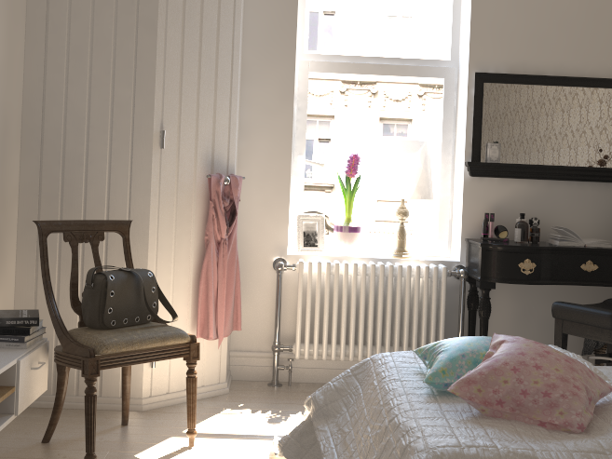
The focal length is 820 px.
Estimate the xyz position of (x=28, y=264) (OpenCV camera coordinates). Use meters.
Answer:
(-1.29, 0.16, 3.82)

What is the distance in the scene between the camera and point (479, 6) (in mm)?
4454

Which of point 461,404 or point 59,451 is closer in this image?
point 461,404

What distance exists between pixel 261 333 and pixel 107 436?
1.23 meters

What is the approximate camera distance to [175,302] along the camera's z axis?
13.0 feet

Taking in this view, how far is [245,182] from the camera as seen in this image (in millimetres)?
4473

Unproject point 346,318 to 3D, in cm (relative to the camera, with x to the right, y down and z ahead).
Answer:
(22, 49, 453)

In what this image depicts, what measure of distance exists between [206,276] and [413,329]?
1158 millimetres

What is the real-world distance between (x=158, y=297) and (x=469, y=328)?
1830mm

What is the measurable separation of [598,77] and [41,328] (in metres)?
3.18

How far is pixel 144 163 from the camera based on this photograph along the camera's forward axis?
12.5 ft

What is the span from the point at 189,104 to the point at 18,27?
0.84 metres

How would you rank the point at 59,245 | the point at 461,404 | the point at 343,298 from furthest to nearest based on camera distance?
1. the point at 343,298
2. the point at 59,245
3. the point at 461,404

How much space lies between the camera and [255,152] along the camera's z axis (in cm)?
446

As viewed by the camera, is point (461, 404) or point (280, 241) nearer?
point (461, 404)

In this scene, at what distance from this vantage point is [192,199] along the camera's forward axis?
400cm

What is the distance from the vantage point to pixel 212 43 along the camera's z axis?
4.02 metres

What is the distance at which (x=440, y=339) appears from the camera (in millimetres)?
4393

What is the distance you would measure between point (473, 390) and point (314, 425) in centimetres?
81

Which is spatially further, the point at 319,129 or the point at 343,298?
the point at 319,129

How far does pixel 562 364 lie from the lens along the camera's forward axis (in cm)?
219

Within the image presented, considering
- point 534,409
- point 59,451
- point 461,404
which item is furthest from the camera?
point 59,451

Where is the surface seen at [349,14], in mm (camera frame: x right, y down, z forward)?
(254, -1251, 4717)
